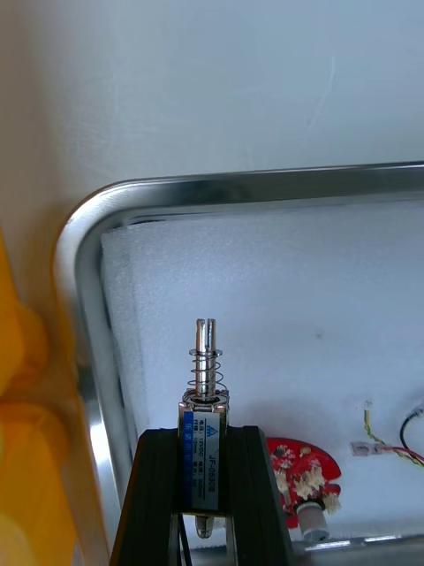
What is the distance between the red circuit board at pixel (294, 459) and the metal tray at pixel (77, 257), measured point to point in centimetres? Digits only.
16.1
